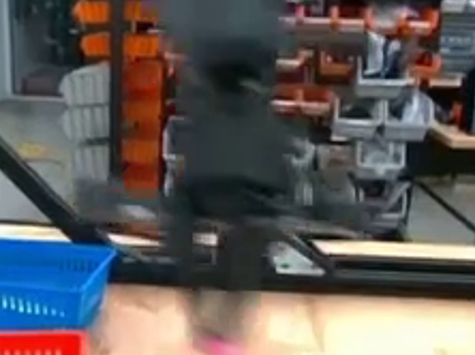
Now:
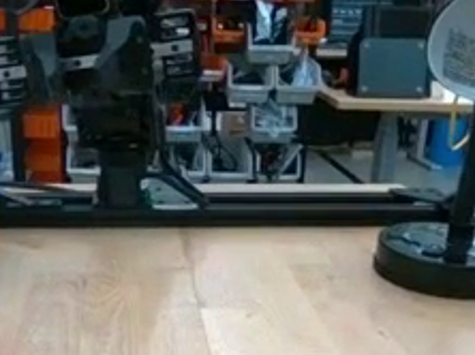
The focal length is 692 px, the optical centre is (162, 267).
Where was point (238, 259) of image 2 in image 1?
[370, 337]
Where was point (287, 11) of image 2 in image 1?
[400, 44]
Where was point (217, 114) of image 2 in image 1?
[319, 148]
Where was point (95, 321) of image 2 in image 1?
out of view
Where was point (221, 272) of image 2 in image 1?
[355, 354]
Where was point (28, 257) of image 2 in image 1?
[147, 322]
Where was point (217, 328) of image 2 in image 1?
out of view
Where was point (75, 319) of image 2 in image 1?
out of view
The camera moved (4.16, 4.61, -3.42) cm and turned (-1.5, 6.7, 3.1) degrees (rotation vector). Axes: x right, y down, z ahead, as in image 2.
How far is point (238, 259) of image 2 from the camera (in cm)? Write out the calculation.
Same point in image 1: (370, 337)
Lens distortion: small
Without the rotation = (370, 337) rotated by (1.5, -6.7, -3.1) degrees = (287, 308)
Parallax in x = 287 - 238 = 49 px
Pixels from centre = 287 - 162 = 125 px
Depth = (focal length * move right - pixels from centre * move ahead) / parallax = (692 * 4.16 - 125 * (-3.42)) / 49 = (2878.72 - (-427.5)) / 49 = 3306.22 / 49 = 67.5 cm
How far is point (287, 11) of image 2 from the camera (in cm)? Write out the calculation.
Same point in image 1: (400, 44)
Lens distortion: small
Without the rotation = (400, 44) rotated by (1.5, -6.7, -3.1) degrees = (302, 21)
Parallax in x = 302 - 287 = 15 px
Pixels from centre = 302 - 162 = 140 px
Depth = (focal length * move right - pixels from centre * move ahead) / parallax = (692 * 4.16 - 140 * (-3.42)) / 15 = (2878.72 - (-478.8)) / 15 = 3357.52 / 15 = 223.8 cm
